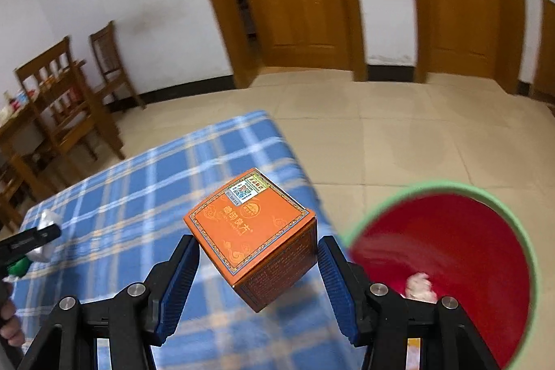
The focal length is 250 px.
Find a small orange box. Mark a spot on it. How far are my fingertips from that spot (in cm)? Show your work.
Where the fingertips would meet: pixel (262, 243), depth: about 12.9 cm
Small orange box: pixel (256, 233), depth: about 9.7 cm
Ahead = object depth - fingertip depth = 9.7 - 12.9 = -3.2 cm
Right of the fingertips: about -0.3 cm
Down from the fingertips: about -1.3 cm
Distance = sqrt(ahead^2 + right^2 + down^2) = sqrt((-3.2)^2 + (-0.3)^2 + (-1.3)^2) = 3.5 cm
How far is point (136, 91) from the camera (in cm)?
214.1
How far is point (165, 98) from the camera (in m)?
2.13
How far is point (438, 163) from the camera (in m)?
0.91
